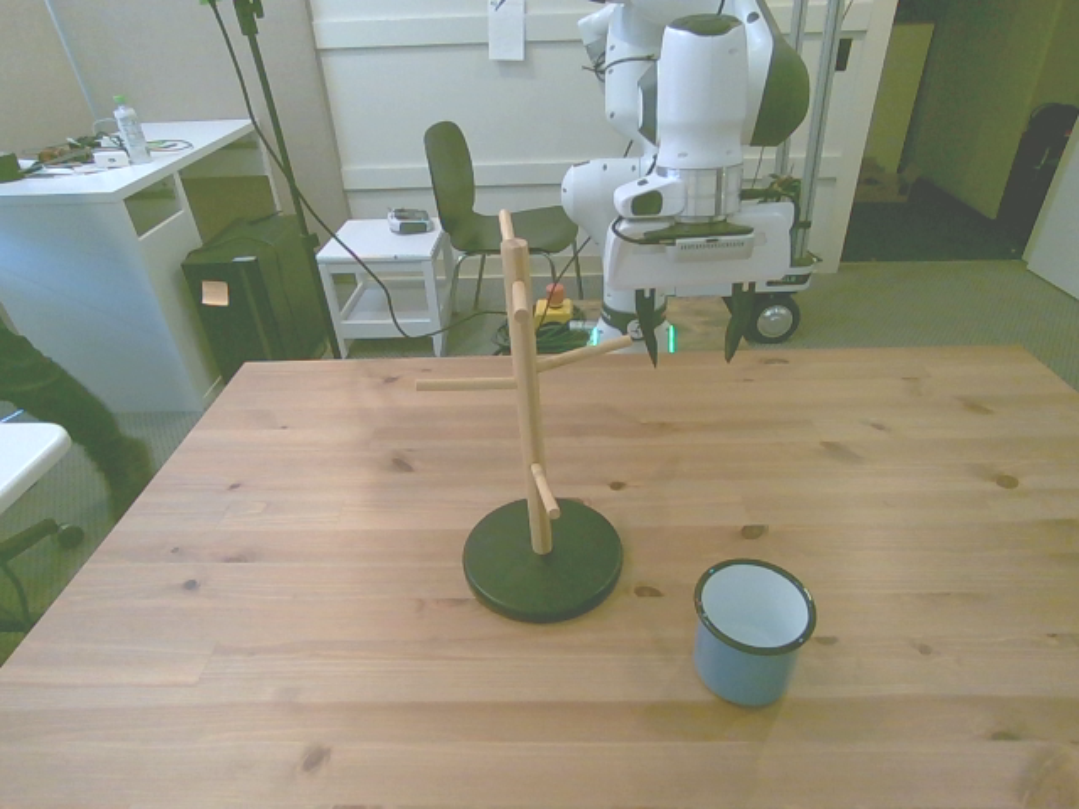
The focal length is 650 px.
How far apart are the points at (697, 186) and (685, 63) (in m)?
0.109
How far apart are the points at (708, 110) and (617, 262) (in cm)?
16.9
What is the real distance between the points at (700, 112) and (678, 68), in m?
0.044
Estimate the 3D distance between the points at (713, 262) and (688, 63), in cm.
19.7
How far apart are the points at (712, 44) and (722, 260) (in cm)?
20.7
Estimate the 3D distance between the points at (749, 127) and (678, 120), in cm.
12.1
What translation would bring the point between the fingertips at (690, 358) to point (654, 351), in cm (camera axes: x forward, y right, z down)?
-1.7, -4.5, -0.7
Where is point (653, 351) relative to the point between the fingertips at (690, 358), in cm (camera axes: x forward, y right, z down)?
-1.7, -4.7, -0.7
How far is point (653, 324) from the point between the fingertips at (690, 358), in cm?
6.9
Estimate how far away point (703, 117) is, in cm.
61.0
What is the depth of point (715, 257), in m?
0.698
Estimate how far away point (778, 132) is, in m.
0.700
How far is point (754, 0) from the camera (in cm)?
74.1
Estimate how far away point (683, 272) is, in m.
0.706
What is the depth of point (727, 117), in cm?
61.2
